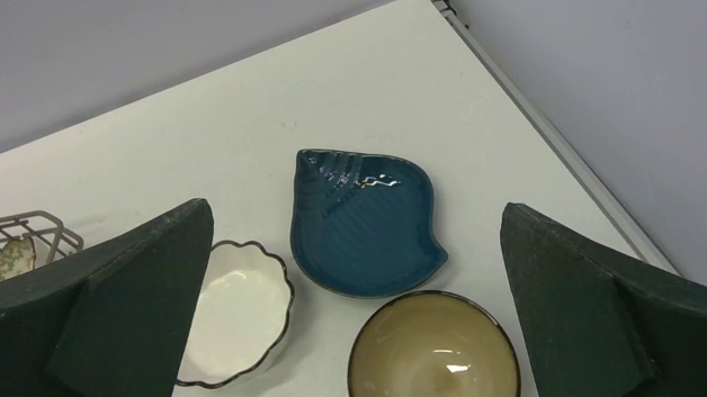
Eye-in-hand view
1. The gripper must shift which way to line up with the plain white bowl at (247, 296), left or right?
Left
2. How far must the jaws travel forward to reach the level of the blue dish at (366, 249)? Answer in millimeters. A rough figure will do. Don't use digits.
One hundred sixty-four millimetres
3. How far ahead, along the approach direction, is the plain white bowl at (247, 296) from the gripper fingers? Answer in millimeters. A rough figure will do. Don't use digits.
One hundred twenty-seven millimetres
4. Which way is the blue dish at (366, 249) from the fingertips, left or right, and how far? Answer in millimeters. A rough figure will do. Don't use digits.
Five millimetres right
